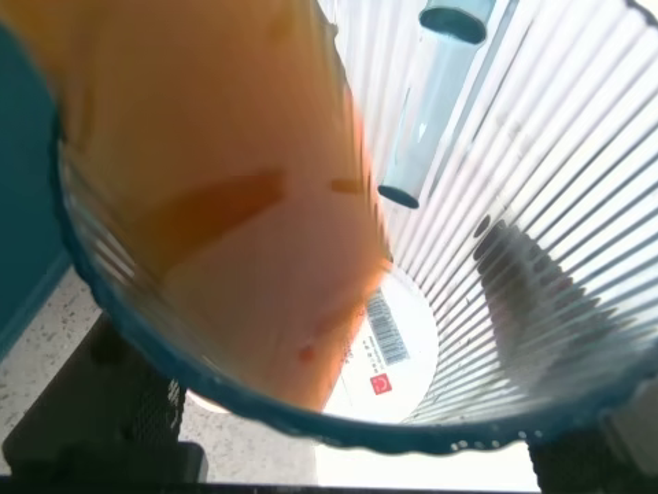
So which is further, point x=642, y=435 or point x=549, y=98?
Point x=549, y=98.
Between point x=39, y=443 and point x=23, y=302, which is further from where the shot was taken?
Point x=23, y=302.
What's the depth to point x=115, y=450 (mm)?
63 mm.
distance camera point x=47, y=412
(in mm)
67 mm.
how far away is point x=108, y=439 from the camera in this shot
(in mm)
64 mm.
